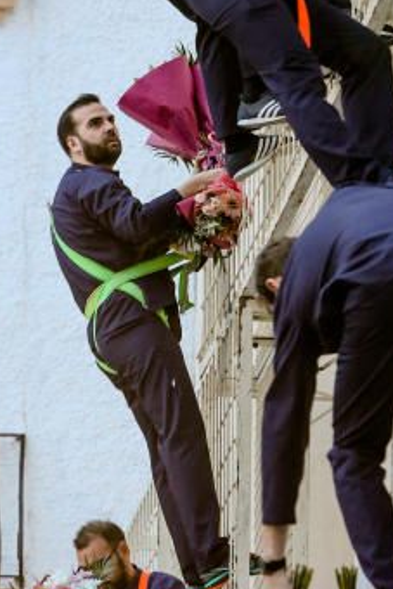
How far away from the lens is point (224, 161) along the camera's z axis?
1422 cm

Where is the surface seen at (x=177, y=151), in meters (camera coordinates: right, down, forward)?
(-0.08, -0.57, 14.75)

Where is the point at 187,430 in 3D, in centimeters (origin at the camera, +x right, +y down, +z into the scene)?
(-3, 54, 1477)

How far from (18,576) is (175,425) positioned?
704 cm

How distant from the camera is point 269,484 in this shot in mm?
11436

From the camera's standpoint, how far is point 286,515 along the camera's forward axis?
1141cm

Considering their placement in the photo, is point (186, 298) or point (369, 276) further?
point (186, 298)

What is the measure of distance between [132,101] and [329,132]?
2833 millimetres

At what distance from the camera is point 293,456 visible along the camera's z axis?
11.4m

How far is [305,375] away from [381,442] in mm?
419

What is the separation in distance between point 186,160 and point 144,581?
1713 mm

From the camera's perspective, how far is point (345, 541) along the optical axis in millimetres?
16577

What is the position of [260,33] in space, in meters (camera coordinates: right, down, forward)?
(0.22, -0.88, 12.58)

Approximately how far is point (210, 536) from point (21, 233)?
320 inches

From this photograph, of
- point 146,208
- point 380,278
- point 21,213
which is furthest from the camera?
point 21,213

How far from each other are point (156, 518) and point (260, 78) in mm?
5638

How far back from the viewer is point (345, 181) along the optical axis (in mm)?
11902

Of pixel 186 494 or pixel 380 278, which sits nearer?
pixel 380 278

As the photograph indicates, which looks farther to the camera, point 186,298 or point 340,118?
point 186,298

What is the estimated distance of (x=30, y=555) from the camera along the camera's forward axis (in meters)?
22.0

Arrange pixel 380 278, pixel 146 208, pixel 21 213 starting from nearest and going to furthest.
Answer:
pixel 380 278 → pixel 146 208 → pixel 21 213

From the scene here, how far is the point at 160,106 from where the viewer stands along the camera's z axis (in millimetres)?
14789

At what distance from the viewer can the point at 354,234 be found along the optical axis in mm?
11065
